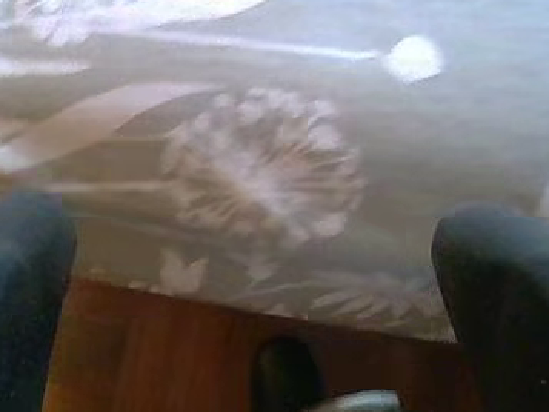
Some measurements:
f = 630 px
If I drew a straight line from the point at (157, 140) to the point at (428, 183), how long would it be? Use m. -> roughly 0.111 m
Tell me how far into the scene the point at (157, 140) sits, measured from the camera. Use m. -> roughly 0.251 m
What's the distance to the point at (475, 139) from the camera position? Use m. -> roughly 0.248 m
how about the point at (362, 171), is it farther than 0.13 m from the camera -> yes
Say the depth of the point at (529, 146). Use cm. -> roughly 24.8 cm
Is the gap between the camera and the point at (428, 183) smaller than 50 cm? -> yes
